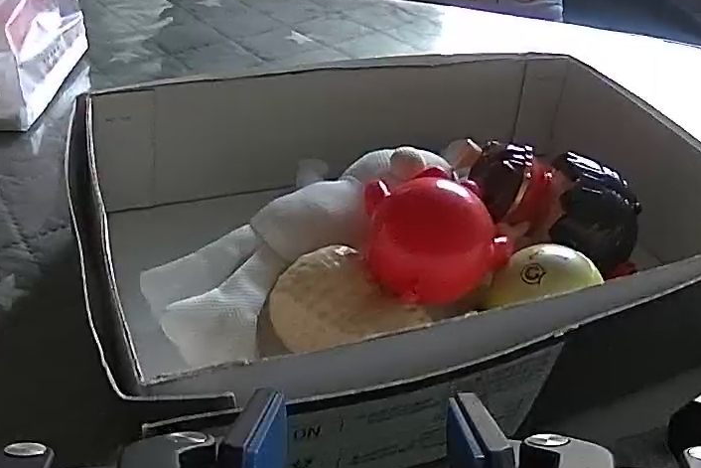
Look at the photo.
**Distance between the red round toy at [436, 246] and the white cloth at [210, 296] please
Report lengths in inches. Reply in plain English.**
As the crow flies, the red round toy at [436, 246] to the white cloth at [210, 296] is 3.4in.

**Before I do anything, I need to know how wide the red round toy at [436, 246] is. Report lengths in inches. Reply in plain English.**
The real-world width of the red round toy at [436, 246] is close to 1.9in.

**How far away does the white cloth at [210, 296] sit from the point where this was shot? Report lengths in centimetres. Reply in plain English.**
From the lens, the white cloth at [210, 296] is about 27.6cm away.

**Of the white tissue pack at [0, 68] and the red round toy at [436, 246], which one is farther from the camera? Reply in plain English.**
Of the red round toy at [436, 246] and the white tissue pack at [0, 68], the one farther from the camera is the white tissue pack.

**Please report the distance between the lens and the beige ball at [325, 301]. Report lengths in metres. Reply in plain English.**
The z-distance from the camera to the beige ball at [325, 301] is 0.269m.

